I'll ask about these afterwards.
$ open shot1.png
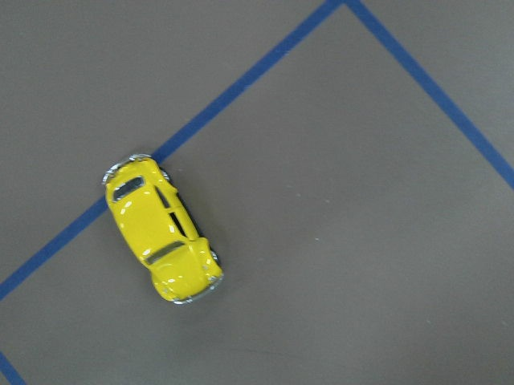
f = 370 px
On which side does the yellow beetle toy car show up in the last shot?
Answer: Left.
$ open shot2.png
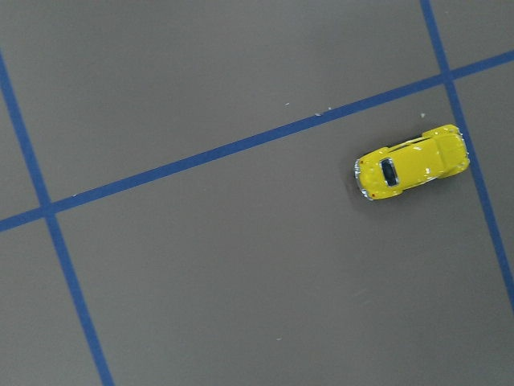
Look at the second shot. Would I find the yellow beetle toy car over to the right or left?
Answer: Right.
